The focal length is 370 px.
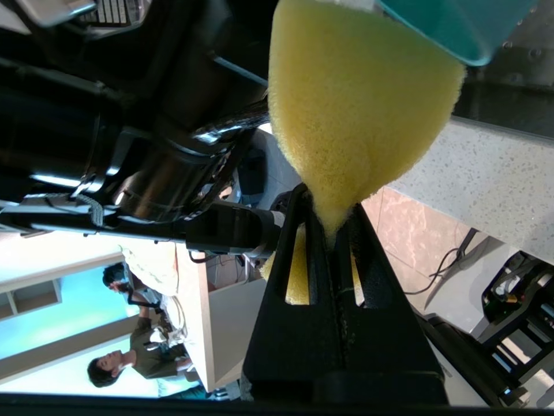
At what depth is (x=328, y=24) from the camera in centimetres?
9.7

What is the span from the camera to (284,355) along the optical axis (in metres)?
0.070

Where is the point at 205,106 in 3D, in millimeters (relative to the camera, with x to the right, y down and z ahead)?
(-42, -60, 221)

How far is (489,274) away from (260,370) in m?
1.230

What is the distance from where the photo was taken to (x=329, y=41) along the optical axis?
0.097 meters

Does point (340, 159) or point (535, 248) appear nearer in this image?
point (340, 159)

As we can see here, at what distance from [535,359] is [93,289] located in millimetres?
4586

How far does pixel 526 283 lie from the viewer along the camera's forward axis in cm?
100.4

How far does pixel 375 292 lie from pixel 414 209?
1.615 metres

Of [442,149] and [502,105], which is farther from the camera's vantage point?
[502,105]

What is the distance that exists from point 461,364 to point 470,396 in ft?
0.156

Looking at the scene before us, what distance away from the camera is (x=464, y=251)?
117.0 cm

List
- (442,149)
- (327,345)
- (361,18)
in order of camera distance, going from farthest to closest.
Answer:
(442,149)
(361,18)
(327,345)

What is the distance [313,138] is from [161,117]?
0.156m

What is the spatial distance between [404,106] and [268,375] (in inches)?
2.99

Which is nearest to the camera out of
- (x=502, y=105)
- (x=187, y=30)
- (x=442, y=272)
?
(x=187, y=30)

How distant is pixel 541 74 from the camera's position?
488mm

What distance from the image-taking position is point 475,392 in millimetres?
474

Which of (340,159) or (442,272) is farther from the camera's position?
(442,272)

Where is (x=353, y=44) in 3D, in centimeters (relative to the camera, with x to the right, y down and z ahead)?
(2.0, -4.2, 9.6)

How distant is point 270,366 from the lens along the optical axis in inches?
2.68

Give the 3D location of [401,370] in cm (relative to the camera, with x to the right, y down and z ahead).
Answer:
(2.3, 3.0, 6.7)

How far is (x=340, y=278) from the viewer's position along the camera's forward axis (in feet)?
0.296
